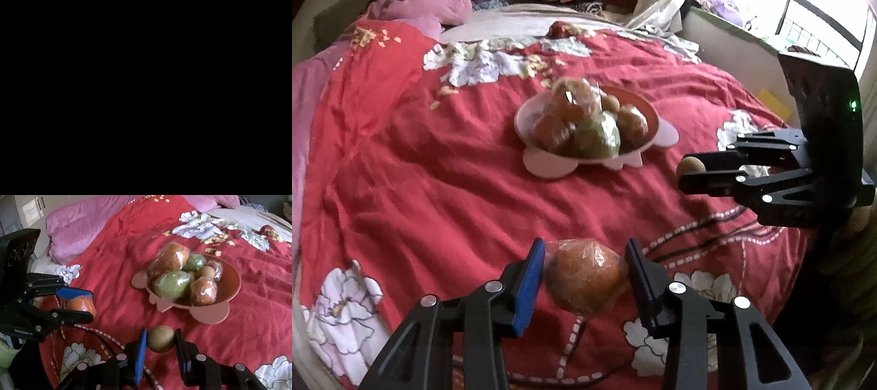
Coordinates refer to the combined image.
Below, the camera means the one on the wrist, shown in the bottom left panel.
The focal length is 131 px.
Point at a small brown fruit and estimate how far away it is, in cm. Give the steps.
Position in the image: (162, 339)
Endpoints: (160, 325), (160, 353)
Size in pixels = 353 - 325 = 28 px
Actual size ≈ 2.5 cm
Distance from the camera = focal length × actual size / size in pixels = 131 × 2.5 / 28 = 11.7 cm
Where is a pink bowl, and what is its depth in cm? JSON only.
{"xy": [231, 296], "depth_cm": 14.3}
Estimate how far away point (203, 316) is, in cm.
13.5
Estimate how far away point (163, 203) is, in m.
0.395
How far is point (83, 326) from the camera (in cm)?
17.9
